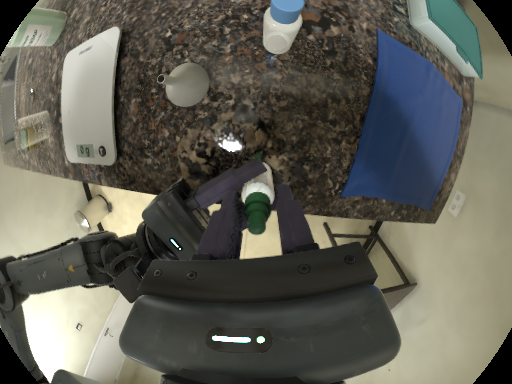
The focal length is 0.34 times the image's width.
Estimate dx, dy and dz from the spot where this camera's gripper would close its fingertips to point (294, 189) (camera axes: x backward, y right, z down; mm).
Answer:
(-80, 50, -12)

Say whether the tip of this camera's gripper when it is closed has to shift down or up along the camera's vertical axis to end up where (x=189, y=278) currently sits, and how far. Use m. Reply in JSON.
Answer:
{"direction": "down", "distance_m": 0.025}

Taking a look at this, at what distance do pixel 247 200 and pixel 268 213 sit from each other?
0.02 meters

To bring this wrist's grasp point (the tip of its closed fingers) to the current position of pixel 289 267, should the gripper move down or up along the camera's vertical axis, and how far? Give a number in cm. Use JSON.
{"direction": "down", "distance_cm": 1.9}

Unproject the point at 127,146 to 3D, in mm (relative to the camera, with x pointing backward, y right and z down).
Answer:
(-208, -194, -69)

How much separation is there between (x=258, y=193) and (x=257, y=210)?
20 millimetres

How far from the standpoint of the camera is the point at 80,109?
0.16 meters

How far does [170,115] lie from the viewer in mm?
190

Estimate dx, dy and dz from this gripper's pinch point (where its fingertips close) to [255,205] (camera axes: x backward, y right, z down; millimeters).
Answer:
(19, -3, 2)

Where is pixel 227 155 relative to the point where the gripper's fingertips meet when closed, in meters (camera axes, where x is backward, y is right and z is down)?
(-0.061, -0.038, -0.054)

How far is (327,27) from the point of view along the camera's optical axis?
0.431 ft

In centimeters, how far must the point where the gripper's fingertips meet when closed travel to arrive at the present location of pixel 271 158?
8.1

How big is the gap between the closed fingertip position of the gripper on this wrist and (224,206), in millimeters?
37

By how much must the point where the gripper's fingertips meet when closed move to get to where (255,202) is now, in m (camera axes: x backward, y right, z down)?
(0.016, -0.003, 0.000)

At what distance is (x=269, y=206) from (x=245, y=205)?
0.02 meters

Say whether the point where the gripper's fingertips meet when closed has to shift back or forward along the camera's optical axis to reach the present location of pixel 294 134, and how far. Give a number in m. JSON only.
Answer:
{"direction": "forward", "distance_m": 0.046}

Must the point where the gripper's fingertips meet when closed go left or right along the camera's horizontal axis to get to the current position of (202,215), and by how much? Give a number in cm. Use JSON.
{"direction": "left", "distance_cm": 6.2}

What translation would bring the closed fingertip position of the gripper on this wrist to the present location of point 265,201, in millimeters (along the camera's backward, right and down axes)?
(15, 5, -1)

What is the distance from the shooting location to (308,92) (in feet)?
0.57

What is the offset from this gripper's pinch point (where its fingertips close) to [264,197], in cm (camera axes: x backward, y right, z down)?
(1.1, 0.4, -0.4)
